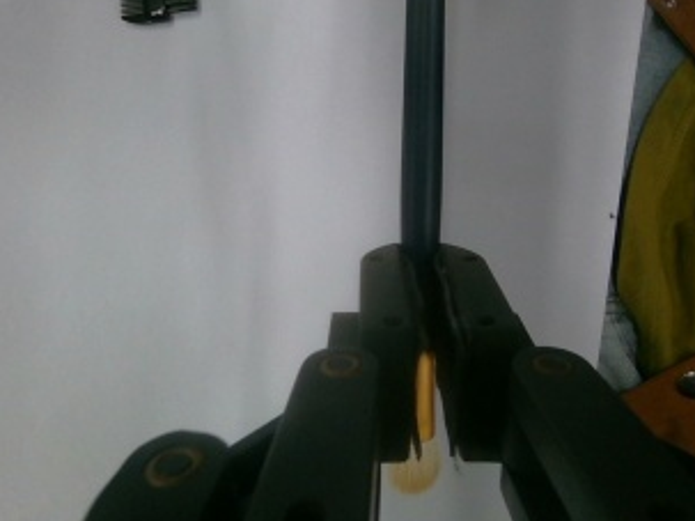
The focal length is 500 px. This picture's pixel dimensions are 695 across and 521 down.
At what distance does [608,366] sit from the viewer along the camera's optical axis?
0.250m

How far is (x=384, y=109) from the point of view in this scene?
6.98 inches

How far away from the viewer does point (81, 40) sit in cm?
17.0

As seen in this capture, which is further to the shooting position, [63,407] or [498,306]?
[63,407]

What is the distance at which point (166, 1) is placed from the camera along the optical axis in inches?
6.69

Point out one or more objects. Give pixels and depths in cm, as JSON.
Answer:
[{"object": "handle", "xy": [420, 118], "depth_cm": 11.0}]

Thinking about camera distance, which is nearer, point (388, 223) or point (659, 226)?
point (388, 223)

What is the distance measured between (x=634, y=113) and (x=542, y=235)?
0.125m

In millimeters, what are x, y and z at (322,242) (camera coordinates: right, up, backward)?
(-9, 6, -176)

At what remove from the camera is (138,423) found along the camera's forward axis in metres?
0.171

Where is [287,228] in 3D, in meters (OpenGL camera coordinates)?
(-0.021, 0.011, -0.175)

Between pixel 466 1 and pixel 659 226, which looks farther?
pixel 659 226

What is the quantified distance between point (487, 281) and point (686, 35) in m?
0.239

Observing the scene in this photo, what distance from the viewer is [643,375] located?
0.251 metres

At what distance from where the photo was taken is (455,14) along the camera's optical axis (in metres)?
0.178

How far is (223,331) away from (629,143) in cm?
22.3

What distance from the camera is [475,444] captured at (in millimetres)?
80

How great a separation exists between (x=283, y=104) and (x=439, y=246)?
8.5cm
